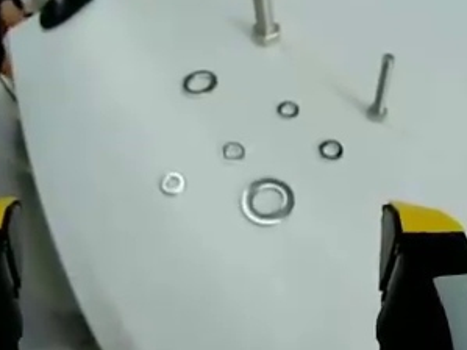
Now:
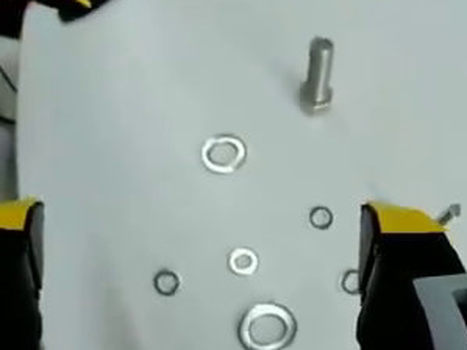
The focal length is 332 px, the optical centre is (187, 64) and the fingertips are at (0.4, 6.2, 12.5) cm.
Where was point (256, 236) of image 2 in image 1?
[239, 132]
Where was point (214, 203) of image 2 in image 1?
[199, 117]
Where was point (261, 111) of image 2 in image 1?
[223, 49]
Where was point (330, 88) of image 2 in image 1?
[276, 22]
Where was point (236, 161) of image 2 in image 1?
[210, 86]
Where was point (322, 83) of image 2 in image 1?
[268, 15]
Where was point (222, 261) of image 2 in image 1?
[216, 155]
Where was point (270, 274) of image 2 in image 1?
[259, 157]
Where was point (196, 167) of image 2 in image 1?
[178, 94]
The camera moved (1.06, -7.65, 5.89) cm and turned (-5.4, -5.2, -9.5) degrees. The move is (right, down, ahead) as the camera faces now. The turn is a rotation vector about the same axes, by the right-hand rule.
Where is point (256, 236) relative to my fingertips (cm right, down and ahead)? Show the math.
Match in image 1: (239, 132)
Lens distortion: too large to triangulate
Depth: about 19.5 cm
Right of the camera: about 4.6 cm
Down from the camera: about 11.4 cm
From the fingertips = (right, down, depth) - fingertips = (4.6, 11.4, 19.5) - (0.4, 6.2, 12.5) = (4.2, 5.2, 7.0) cm
Is that point where the fingertips would close? no
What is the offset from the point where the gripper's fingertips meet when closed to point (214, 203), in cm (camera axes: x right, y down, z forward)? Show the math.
Match in image 1: (199, 117)
Lens distortion: too large to triangulate
Depth: about 22.0 cm
Right of the camera: about 1.9 cm
Down from the camera: about 9.9 cm
From the fingertips = (right, down, depth) - fingertips = (1.9, 9.9, 22.0) - (0.4, 6.2, 12.5) = (1.5, 3.7, 9.5) cm
Is that point where the fingertips would close? no
